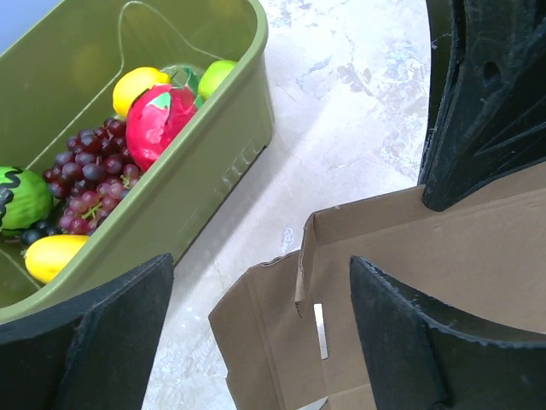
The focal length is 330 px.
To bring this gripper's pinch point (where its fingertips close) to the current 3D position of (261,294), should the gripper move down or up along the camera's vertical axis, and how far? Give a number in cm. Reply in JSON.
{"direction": "down", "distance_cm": 1.9}

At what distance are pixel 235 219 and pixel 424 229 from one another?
0.927 feet

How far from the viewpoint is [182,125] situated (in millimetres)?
369

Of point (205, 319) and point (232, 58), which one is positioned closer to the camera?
point (205, 319)

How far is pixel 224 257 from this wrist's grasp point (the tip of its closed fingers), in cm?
26.4

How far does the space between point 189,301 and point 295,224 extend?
15.5 cm

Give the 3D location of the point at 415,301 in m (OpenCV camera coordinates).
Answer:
(0.038, 0.026, 0.092)

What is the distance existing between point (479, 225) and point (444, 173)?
0.199ft

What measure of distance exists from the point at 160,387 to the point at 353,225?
0.317m

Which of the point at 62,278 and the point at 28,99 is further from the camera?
the point at 28,99

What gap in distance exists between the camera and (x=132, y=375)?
4.19 inches

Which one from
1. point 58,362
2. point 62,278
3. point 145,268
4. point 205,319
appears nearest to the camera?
point 58,362

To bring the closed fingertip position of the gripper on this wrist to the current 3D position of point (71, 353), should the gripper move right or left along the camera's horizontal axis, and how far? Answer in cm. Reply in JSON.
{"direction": "left", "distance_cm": 3.9}

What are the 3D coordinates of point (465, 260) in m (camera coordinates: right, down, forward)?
(0.104, 0.030, 0.183)

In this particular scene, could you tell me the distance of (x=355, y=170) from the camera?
1.378 ft

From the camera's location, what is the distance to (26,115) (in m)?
0.405

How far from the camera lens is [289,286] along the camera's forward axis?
172 mm

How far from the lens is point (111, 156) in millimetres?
405

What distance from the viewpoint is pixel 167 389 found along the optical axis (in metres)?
0.355

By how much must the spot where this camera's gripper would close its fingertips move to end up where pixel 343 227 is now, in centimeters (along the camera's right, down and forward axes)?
(3.9, -1.5, 0.9)

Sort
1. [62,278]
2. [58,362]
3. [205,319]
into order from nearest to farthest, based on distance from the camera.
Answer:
1. [58,362]
2. [62,278]
3. [205,319]

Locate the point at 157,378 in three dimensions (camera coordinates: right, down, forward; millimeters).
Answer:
(-133, 187, 361)

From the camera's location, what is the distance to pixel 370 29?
51.1 centimetres

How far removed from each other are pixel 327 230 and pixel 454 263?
0.269ft

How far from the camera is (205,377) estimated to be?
353 mm

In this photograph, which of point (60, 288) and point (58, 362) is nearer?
point (58, 362)

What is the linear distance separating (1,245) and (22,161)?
0.361 ft
